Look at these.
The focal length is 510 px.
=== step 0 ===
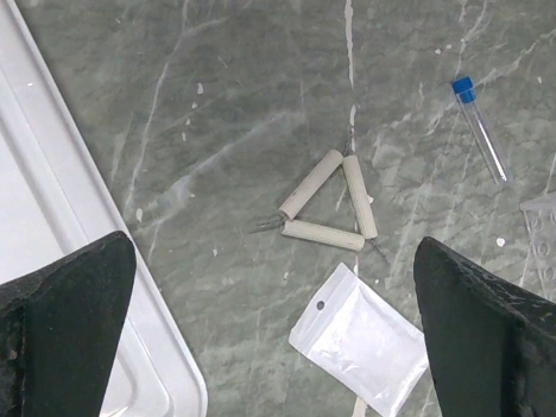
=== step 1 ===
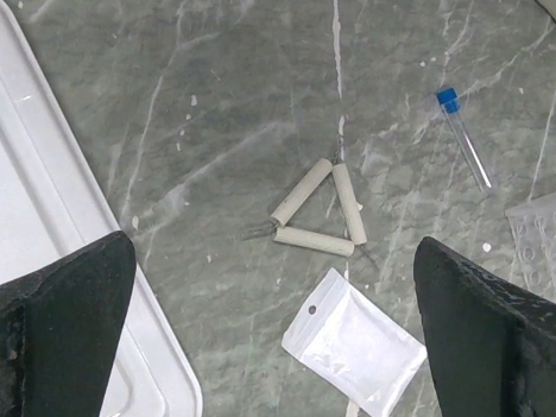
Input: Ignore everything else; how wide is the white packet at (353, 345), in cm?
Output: approx. 6 cm
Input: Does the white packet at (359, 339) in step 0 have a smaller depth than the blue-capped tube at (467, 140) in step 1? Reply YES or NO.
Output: YES
